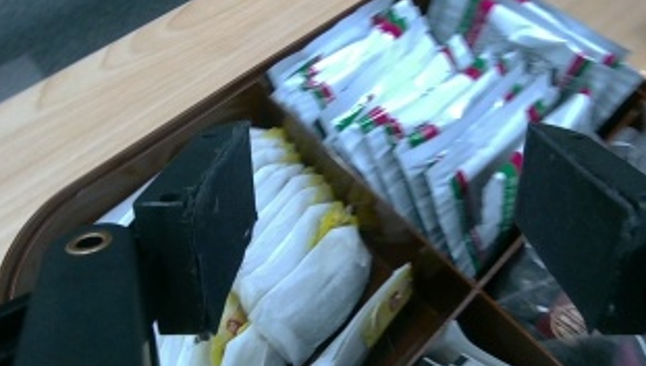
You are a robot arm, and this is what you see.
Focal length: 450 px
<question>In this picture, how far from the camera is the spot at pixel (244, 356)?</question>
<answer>About 17.1 cm.</answer>
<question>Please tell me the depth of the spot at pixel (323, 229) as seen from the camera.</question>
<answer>19.0 cm.</answer>
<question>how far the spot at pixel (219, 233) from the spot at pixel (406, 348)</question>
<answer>approx 13.6 cm</answer>
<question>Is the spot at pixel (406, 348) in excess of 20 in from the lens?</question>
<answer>nope</answer>
